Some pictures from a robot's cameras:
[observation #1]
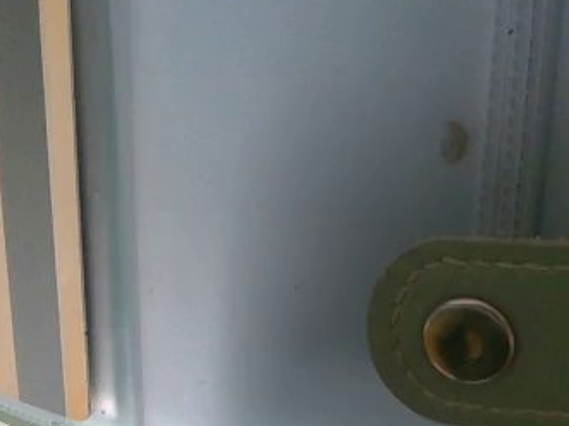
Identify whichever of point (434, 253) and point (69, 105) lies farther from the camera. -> point (69, 105)
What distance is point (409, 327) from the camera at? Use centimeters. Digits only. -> 7.4
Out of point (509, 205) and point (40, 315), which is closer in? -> point (509, 205)
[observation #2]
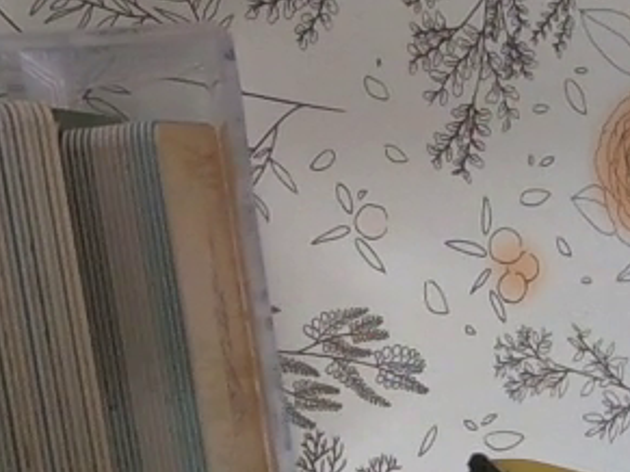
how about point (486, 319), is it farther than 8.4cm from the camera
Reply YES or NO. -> YES
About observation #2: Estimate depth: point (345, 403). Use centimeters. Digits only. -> 18.7
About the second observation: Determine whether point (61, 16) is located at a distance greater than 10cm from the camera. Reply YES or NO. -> YES
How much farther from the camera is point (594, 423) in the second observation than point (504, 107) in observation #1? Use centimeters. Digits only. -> 14.1
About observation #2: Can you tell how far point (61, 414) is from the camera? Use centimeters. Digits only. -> 10.4
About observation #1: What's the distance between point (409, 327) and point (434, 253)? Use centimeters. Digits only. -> 0.9
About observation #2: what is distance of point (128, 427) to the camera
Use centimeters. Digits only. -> 11.7
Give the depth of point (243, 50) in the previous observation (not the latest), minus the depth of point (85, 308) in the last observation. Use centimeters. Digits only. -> -2.3
